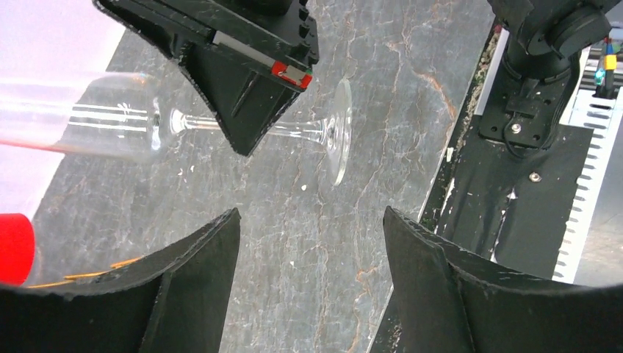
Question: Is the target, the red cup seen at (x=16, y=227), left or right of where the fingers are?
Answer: left

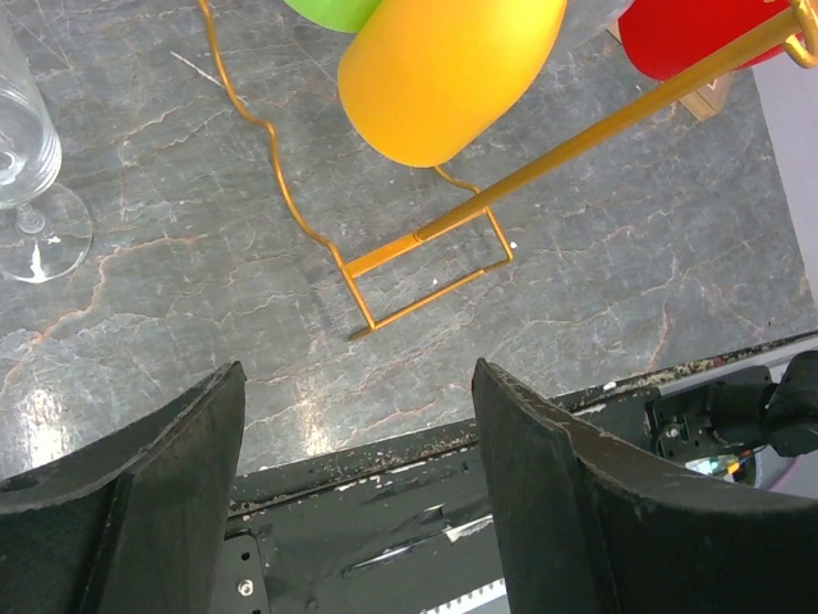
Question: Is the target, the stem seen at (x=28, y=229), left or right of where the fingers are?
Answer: left

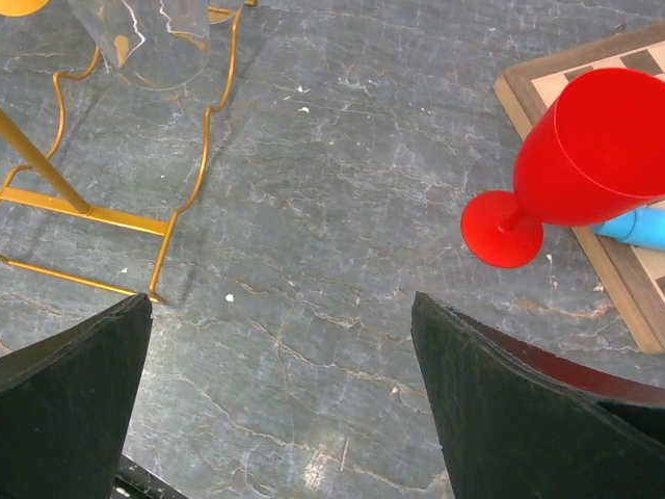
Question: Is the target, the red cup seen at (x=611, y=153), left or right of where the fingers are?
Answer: right

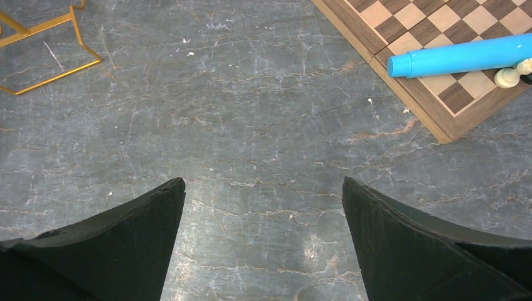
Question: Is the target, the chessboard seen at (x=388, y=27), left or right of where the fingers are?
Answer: right

